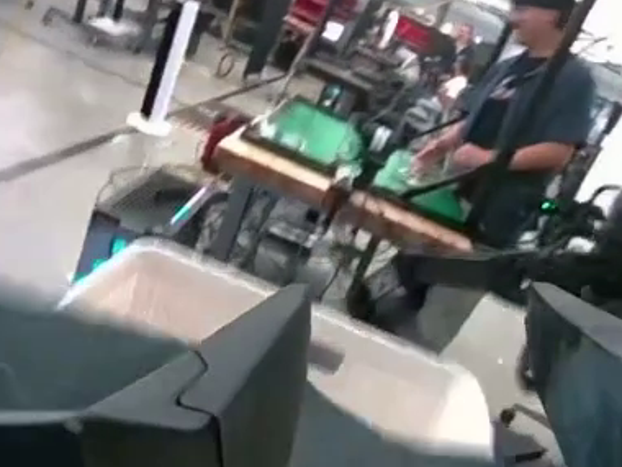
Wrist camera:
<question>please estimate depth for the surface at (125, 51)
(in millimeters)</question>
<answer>5181 millimeters</answer>
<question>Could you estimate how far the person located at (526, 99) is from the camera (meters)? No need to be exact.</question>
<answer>1.46 meters</answer>
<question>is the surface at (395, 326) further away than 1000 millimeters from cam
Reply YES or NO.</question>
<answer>NO</answer>
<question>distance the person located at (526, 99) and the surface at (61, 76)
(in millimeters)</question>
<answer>3740 millimeters</answer>
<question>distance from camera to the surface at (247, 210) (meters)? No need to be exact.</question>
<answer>1.56 meters</answer>
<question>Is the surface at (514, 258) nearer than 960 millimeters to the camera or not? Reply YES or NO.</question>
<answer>YES</answer>
